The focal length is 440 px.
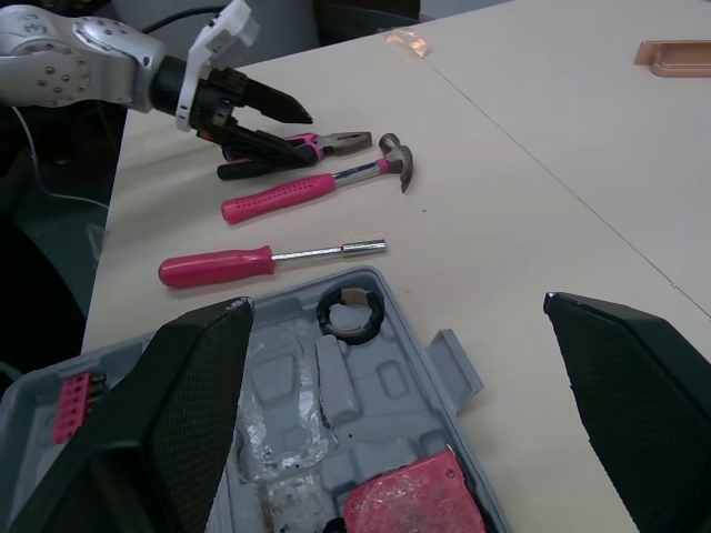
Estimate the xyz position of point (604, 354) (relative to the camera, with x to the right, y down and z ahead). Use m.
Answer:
(0.045, 0.016, 0.079)

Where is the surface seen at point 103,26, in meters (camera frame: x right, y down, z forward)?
(-0.204, -0.194, 0.350)

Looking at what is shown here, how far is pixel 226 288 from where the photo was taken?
343 millimetres

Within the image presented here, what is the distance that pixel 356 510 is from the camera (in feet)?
0.643

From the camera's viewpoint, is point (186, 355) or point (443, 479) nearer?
point (186, 355)

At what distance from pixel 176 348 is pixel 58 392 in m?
0.280

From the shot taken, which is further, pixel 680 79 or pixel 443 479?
pixel 680 79

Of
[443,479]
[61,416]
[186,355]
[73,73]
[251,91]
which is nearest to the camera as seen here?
[186,355]

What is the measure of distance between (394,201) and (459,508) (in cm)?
26.2

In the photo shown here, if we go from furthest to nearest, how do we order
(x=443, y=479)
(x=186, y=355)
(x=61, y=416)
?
(x=61, y=416) > (x=443, y=479) > (x=186, y=355)

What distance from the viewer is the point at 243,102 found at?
15.82 inches

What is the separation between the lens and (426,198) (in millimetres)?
392

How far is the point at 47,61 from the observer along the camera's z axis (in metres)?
0.314

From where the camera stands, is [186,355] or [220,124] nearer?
[186,355]

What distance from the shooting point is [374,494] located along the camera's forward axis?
20.0 centimetres

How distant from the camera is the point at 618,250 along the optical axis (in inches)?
12.71

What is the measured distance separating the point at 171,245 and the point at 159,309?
72 millimetres

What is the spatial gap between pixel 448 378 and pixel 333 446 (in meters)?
0.072

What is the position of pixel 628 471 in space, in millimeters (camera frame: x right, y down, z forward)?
(46, 35, 73)

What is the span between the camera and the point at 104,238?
407 mm

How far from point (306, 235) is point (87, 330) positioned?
0.602 ft

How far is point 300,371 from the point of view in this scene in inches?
10.72

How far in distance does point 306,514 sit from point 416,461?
0.194 ft
